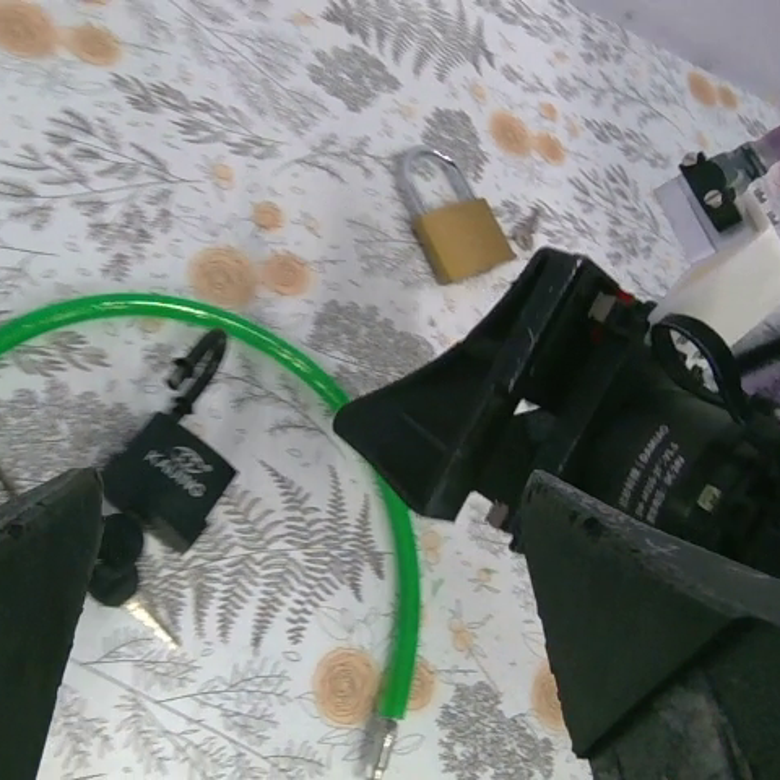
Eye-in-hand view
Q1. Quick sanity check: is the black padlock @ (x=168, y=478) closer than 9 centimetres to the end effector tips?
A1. no

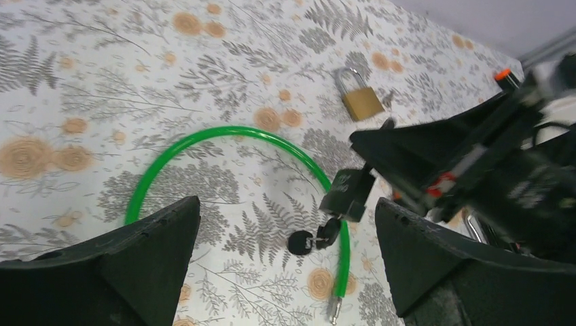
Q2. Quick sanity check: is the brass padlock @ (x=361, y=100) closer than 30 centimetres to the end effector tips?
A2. no

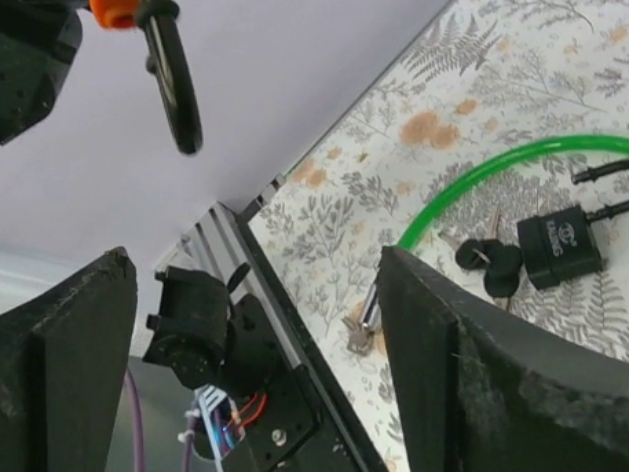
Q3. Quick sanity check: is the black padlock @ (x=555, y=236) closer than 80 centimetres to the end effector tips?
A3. yes

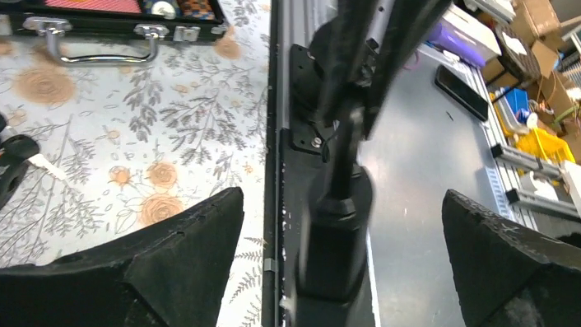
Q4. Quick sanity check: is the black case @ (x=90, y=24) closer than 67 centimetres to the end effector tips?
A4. yes

